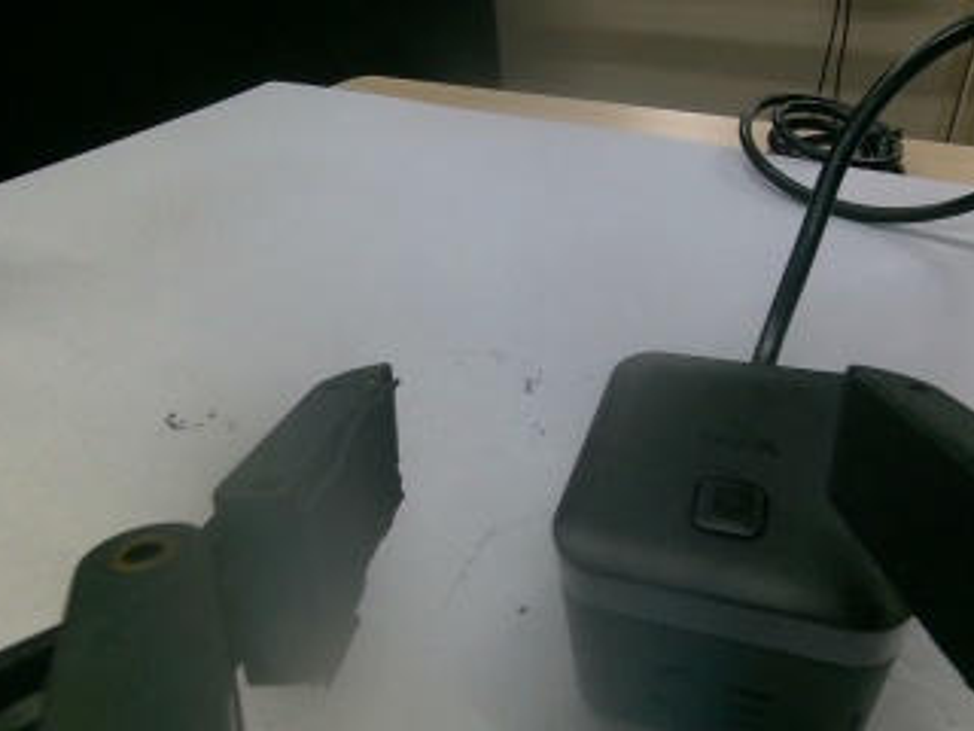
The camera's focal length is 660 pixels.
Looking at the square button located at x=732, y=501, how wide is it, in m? 0.012 metres.
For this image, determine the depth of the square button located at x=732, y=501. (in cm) 11.6 centimetres.
